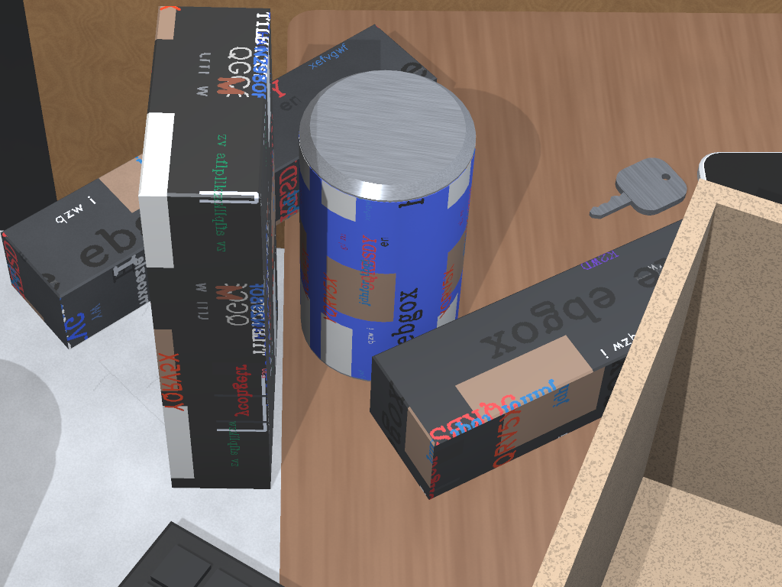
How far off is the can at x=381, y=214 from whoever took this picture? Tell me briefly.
66.4cm.

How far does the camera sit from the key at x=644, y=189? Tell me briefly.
The depth is 81.7cm.

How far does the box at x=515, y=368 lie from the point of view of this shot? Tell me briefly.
71.0cm.

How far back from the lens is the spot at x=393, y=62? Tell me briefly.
Its depth is about 81.5cm.

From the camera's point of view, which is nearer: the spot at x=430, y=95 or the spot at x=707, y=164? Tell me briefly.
The spot at x=430, y=95, I think.

